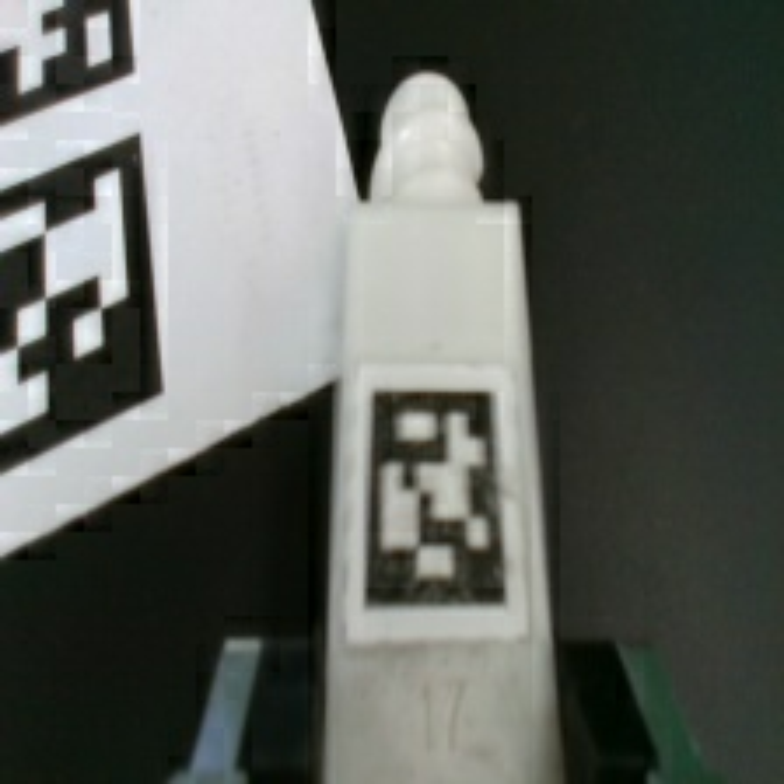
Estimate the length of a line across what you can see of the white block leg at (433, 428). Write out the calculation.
Real size ≈ 3.1 cm
Edge pixels: (334, 428), (537, 428)
Apparent size = 537 - 334 = 203 px
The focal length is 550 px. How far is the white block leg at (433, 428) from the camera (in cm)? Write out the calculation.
Depth = focal length × real size / apparent size = 550 × 3.1 / 203 = 8.4 cm
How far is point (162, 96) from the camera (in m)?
0.148
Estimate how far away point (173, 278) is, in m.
0.129
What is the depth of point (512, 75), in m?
0.149
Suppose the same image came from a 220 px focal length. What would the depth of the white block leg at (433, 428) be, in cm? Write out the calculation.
Depth = focal length × real size / apparent size = 220 × 3.1 / 203 = 3.4 cm
